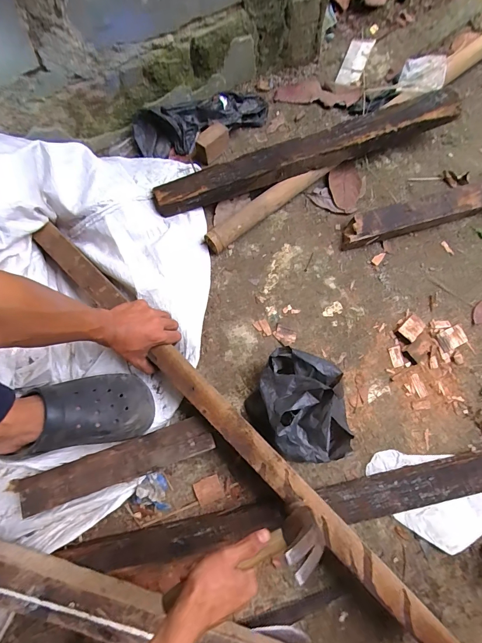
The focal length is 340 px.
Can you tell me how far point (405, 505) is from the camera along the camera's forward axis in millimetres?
586

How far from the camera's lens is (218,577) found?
1.306 feet

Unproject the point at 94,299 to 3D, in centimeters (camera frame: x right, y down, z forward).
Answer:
(-26.1, -3.9, 61.1)

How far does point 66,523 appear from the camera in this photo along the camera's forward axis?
0.582m

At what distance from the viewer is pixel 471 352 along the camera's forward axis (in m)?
0.701

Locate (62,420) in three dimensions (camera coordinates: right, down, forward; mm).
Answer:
(-274, 153, 529)

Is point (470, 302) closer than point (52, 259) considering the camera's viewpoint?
No

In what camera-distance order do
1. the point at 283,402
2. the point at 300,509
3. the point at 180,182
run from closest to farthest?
1. the point at 300,509
2. the point at 283,402
3. the point at 180,182

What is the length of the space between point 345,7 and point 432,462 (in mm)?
1147

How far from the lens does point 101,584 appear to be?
52.2 cm

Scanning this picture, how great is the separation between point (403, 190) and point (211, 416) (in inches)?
26.38

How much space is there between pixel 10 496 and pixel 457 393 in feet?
2.759

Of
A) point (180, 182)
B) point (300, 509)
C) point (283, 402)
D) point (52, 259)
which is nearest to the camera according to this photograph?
point (300, 509)

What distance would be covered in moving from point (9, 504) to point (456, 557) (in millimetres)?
777

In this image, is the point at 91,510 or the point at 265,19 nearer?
the point at 91,510

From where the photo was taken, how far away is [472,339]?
0.711 meters

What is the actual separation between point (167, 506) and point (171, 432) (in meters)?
0.141

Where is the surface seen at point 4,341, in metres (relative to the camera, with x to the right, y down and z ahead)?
(-0.232, 0.019, 0.338)

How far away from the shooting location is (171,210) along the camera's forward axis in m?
0.706

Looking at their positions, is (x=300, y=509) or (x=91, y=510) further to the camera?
(x=91, y=510)

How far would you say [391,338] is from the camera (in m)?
0.700

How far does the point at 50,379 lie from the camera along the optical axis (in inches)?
23.55

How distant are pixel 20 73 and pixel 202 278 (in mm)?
471
